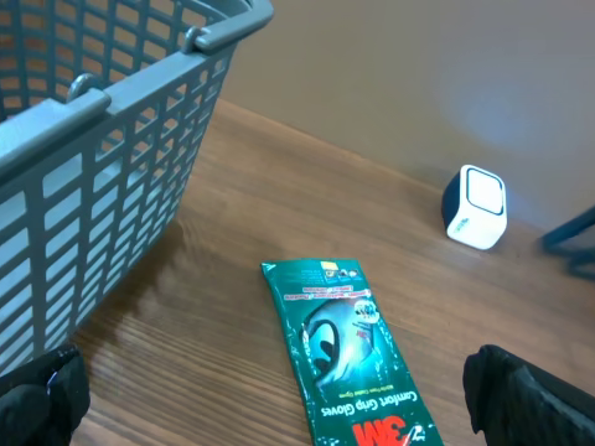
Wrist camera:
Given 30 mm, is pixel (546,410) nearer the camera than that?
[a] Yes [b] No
b
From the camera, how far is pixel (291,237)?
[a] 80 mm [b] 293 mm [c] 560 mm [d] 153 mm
c
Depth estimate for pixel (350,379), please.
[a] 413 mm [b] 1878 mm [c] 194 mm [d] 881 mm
a
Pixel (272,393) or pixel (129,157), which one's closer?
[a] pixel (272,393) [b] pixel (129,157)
b
